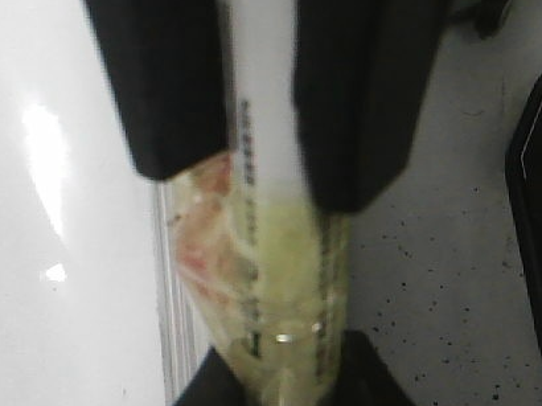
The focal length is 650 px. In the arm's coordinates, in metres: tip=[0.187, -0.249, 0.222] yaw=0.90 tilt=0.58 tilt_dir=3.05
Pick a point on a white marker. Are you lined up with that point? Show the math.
White marker: at (263, 99)
Where the gripper would land: (289, 377)
Offset right in the image ~ 0.010 m, ignoring height (the point only appears left of the landing spot because of the viewpoint)
Offset up in the image ~ 0.039 m
Image right, in the arm's axes = (cos(yaw), sin(yaw)) = (cos(0.90), sin(0.90)) = (0.622, 0.783)
Image up, in the arm's axes = (-sin(yaw), cos(yaw)) = (-0.783, 0.622)
Move = offset right * image right + offset up * image up = 0.010 * (0.622, 0.783) + 0.039 * (-0.783, 0.622) = (-0.024, 0.032) m
Target = tip + move = (0.187, -0.249) + (-0.024, 0.032) = (0.163, -0.217) m
Distance to move = sqrt((-0.024)**2 + 0.032**2) = 0.040 m
Lined up (within 0.02 m)? 0.040 >= 0.02, so no
